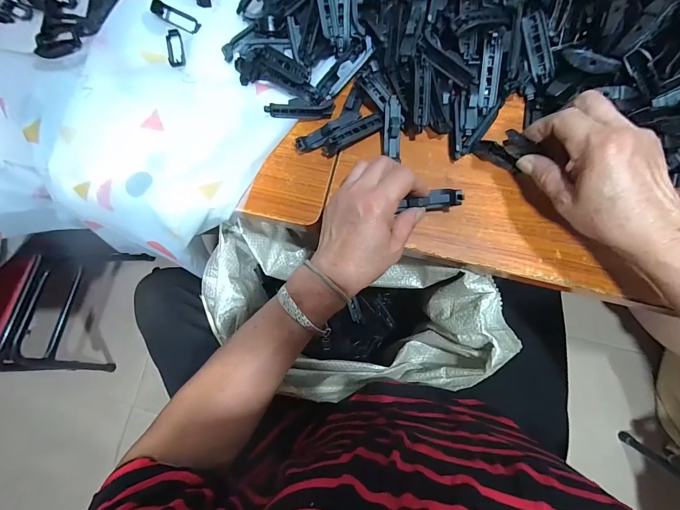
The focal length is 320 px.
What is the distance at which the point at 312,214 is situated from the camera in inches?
14.14

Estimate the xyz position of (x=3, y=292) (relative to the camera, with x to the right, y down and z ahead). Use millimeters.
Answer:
(-678, 76, 642)

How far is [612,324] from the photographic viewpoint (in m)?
0.852

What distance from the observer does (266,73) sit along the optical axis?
37.4cm

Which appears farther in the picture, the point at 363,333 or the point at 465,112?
the point at 363,333

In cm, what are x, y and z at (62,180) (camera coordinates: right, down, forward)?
(-32.7, -8.7, 38.0)

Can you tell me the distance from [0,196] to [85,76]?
195 mm

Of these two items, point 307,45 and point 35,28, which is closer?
point 307,45

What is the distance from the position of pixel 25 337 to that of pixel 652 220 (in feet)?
3.374

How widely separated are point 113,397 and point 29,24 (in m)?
0.919

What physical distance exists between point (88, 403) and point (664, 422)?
151.6 centimetres

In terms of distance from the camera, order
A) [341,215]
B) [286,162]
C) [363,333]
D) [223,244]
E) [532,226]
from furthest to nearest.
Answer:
[363,333]
[223,244]
[286,162]
[532,226]
[341,215]

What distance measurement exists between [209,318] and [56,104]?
30.6 centimetres

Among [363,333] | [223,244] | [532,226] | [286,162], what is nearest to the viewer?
[532,226]

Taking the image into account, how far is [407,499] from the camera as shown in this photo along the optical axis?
206 mm

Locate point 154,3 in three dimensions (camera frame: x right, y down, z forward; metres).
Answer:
(-0.218, -0.294, 0.386)

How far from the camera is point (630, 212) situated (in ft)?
0.783

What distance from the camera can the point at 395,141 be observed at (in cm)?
35.1

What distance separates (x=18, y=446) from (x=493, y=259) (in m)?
1.382

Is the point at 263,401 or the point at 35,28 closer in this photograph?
the point at 263,401

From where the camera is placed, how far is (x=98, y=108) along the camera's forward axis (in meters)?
0.366

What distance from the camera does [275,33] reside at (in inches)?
15.26

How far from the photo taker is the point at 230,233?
1.488ft
